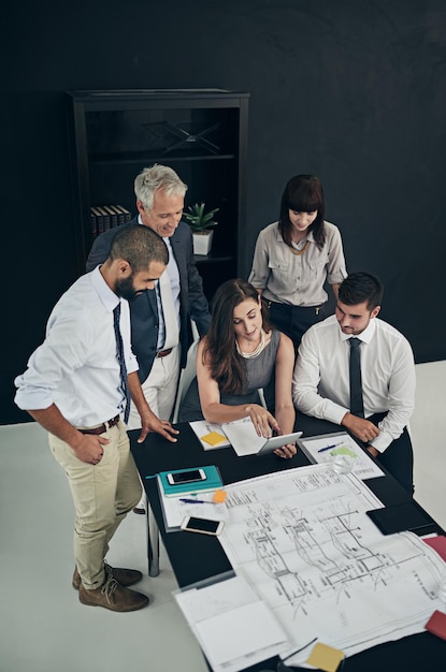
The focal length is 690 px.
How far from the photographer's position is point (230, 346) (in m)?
3.00

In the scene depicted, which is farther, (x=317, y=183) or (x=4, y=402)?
(x=4, y=402)

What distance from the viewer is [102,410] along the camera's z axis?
264 centimetres

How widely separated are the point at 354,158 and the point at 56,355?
9.97ft

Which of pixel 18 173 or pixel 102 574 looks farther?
pixel 18 173

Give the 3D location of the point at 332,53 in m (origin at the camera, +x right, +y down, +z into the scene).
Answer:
(0.69, -1.79, 4.38)

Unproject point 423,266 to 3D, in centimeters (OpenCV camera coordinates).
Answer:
(151, -52, 521)

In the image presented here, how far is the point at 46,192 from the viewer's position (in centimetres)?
411

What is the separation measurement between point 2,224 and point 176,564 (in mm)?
2685

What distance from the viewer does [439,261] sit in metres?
5.23

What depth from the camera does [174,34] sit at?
403 cm

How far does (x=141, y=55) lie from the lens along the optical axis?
4020 millimetres

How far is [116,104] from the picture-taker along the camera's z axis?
3596mm

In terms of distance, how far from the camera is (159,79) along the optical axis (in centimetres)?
410

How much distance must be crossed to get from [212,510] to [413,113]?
3452 mm

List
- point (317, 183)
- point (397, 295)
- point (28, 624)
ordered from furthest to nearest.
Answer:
point (397, 295), point (317, 183), point (28, 624)

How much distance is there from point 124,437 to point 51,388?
59 centimetres

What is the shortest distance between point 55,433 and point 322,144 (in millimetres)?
2950

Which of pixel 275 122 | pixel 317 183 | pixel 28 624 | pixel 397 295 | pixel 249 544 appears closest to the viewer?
pixel 249 544

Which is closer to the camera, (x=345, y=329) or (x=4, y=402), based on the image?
(x=345, y=329)

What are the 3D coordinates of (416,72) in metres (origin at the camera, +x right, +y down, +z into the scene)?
(1.29, -1.77, 4.62)

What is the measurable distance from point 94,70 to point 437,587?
10.8 ft

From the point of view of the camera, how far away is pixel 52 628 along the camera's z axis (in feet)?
9.61
